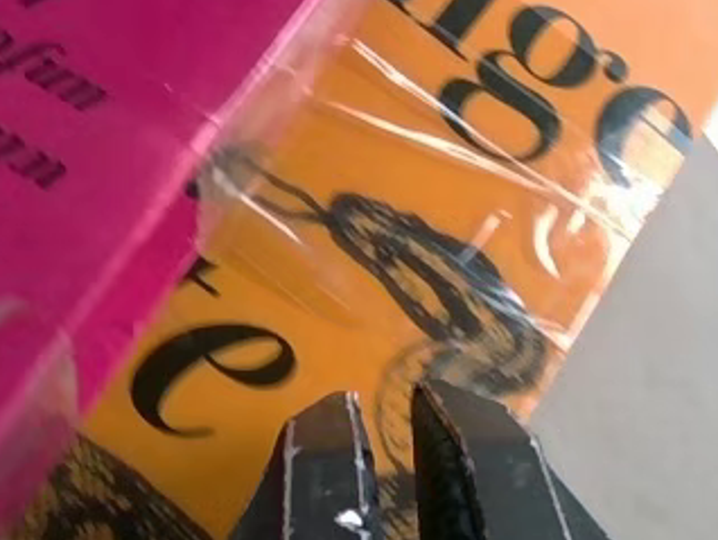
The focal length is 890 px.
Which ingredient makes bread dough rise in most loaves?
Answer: Yeast
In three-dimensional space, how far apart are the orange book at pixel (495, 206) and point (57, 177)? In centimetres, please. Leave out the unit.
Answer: 6.2
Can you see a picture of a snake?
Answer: Yes, a snake illustration
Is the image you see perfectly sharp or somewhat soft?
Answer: Somewhat soft and blurry
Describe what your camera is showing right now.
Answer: Dark gripper jaws are in front of a shiny orange cover with black lettering and a snake drawing, with a bright pink printed surface beside it and a plain grey area to the right.
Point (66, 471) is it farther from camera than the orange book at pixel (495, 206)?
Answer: No
